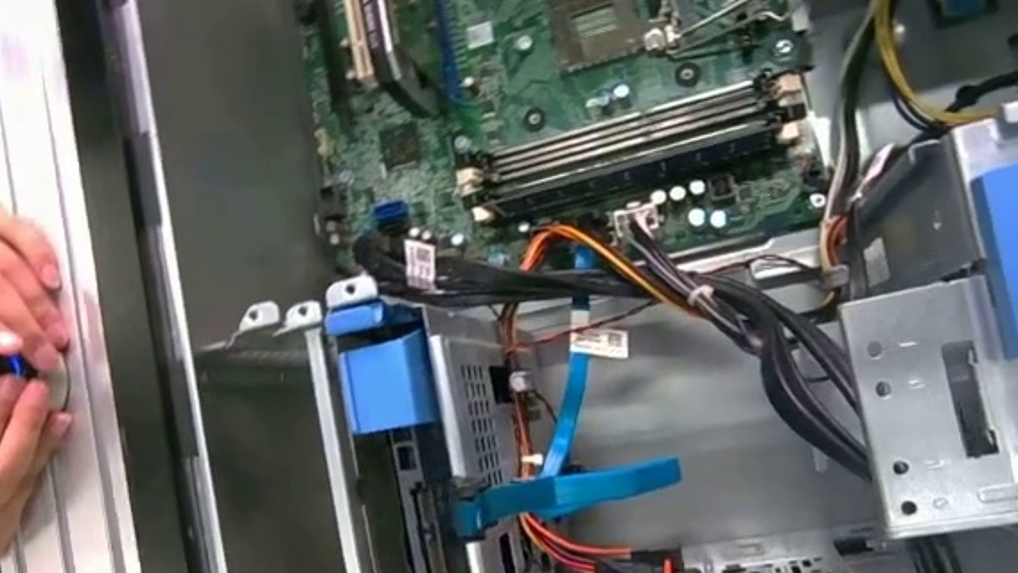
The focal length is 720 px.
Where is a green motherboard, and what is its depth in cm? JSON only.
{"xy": [548, 51], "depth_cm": 35.4}
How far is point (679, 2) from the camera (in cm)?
33.0
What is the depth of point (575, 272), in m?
0.302
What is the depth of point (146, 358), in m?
0.226
